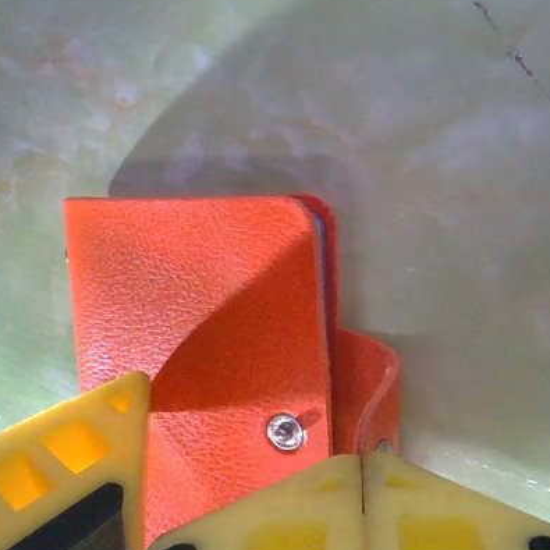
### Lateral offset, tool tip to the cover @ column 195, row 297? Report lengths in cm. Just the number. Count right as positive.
-4

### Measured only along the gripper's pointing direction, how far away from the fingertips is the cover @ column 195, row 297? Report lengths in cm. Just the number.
4

